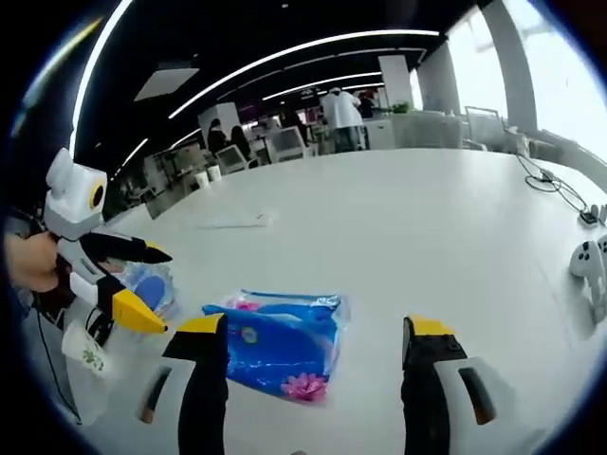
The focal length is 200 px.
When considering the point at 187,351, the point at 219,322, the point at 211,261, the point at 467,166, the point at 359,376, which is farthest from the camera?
the point at 467,166

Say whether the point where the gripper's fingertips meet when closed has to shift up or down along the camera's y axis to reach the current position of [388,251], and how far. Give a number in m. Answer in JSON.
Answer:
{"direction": "up", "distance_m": 0.029}

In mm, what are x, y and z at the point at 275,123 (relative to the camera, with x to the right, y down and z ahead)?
(-692, -1975, 3260)

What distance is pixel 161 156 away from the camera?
3936 mm

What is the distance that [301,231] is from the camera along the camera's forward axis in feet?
1.10

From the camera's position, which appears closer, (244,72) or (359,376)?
(359,376)

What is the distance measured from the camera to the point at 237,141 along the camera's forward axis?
2.70 m

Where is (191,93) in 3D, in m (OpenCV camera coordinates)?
(-2.837, -3.205, 3.171)

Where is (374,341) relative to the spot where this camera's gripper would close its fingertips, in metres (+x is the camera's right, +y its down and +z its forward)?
(0.042, 0.041, 0.022)

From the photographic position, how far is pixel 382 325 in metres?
0.16

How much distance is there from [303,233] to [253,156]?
3.01 meters

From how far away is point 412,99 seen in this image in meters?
3.79

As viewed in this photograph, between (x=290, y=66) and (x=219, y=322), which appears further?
(x=290, y=66)

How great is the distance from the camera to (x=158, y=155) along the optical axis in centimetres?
386.7

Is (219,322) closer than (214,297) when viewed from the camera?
Yes

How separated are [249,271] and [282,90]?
589.1 cm

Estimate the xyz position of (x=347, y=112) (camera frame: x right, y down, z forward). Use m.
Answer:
(0.438, -1.514, 2.206)

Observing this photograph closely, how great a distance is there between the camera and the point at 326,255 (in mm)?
268

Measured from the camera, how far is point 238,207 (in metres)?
0.52

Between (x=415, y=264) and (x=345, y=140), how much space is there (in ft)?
8.79

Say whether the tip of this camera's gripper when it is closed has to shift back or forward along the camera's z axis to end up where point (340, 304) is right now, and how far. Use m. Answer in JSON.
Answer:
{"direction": "forward", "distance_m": 0.050}

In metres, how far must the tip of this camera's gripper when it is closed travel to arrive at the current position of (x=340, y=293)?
0.08

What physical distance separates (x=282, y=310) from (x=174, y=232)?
0.49 m

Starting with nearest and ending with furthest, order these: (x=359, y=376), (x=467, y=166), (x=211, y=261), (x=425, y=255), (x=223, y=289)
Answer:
(x=359, y=376) → (x=425, y=255) → (x=223, y=289) → (x=211, y=261) → (x=467, y=166)

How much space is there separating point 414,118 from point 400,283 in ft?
3.79

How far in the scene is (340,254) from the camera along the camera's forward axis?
0.26 metres

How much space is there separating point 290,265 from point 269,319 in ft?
0.37
